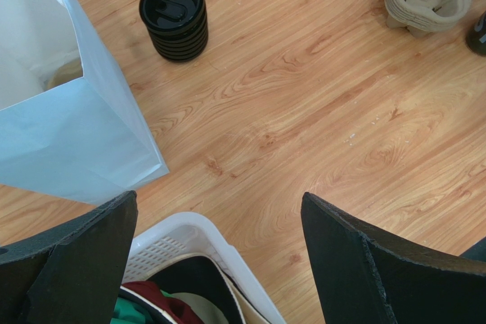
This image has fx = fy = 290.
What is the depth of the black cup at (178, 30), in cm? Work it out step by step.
Actual size ≈ 8.6 cm
Edge pixels: (148, 30), (207, 30)
Apparent size = 207 − 148 = 59 px
Distance = focal length × actual size ÷ apparent size = 290 × 8.6 ÷ 59 = 42.3 cm
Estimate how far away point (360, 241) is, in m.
0.087
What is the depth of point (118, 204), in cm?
12.3
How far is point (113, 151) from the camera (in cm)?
28.1
